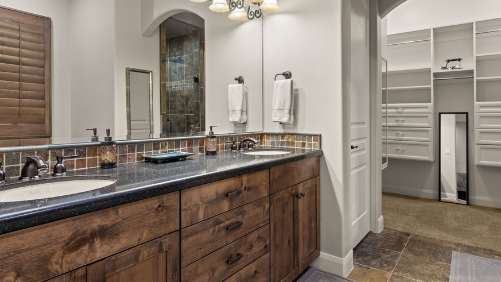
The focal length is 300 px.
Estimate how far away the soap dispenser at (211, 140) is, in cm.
204.7
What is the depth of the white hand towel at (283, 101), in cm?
239.6
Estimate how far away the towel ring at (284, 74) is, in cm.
244.9
